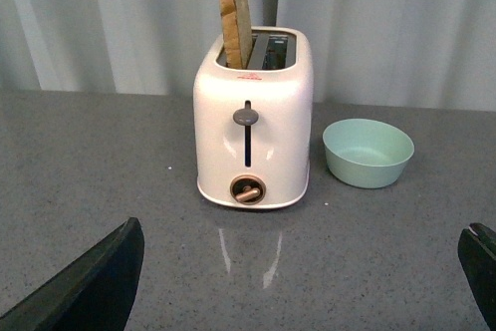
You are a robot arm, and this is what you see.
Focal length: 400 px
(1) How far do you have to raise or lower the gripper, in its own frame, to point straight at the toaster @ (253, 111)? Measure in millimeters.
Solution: down 87 millimeters
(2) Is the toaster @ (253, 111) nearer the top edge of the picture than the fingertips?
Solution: yes
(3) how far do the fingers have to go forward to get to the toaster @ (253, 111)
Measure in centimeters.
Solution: approx. 27.0 centimeters
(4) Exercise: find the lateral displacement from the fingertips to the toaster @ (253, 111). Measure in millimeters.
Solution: left 17 millimeters
